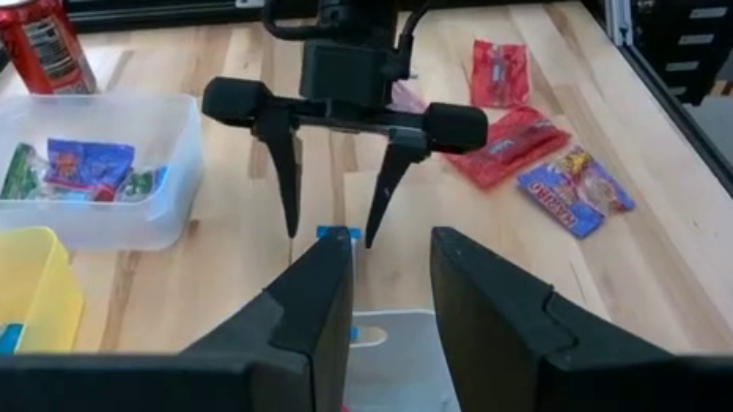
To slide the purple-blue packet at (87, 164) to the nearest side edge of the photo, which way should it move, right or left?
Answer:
Left
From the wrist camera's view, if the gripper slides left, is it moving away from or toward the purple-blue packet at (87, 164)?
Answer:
Toward
